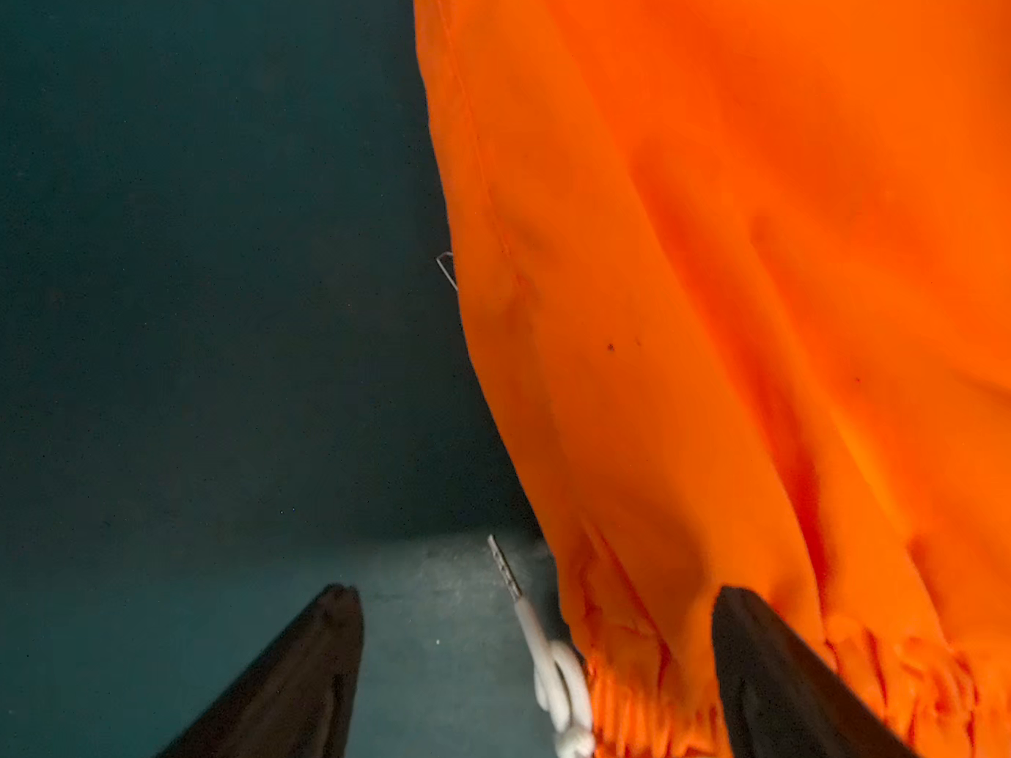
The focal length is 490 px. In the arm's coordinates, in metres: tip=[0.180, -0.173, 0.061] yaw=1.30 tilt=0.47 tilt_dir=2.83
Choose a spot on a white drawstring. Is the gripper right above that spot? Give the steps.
White drawstring: at (561, 679)
Where the gripper would land: (538, 540)
Error right in the image ≈ 0.006 m
Error up in the image ≈ -0.038 m
Image right, in the arm's axes = (cos(yaw), sin(yaw)) = (cos(1.30), sin(1.30)) = (0.267, 0.964)
Image up, in the arm's axes = (-sin(yaw), cos(yaw)) = (-0.964, 0.267)
Move = error right * image right + error up * image up = 0.006 * (0.267, 0.964) + (-0.038) * (-0.964, 0.267) = (0.038, -0.004) m
Goal = tip + move = (0.180, -0.173) + (0.038, -0.004) = (0.218, -0.177) m
Length of the move = sqrt(0.038^2 + (-0.004)^2) = 0.038 m
Lined up (within 0.02 m)? 0.038 >= 0.02, so no
